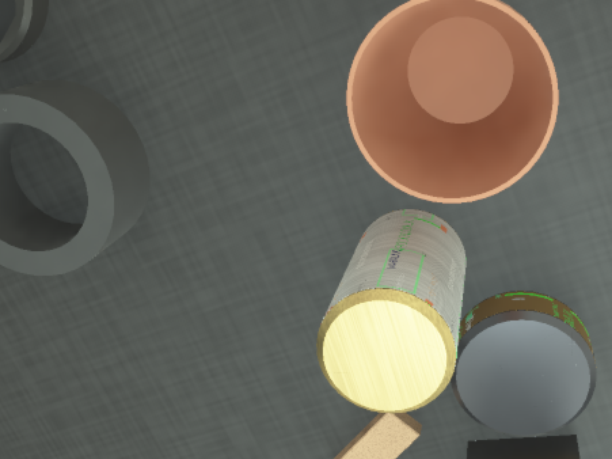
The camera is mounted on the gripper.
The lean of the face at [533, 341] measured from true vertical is 90°.
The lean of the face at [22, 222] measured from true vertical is 0°.
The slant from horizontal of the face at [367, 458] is 0°.
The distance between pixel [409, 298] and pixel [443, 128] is 12.3 cm.
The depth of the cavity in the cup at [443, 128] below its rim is 9.0 cm.
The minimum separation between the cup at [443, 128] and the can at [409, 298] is 3.6 cm.
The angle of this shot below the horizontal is 66°.
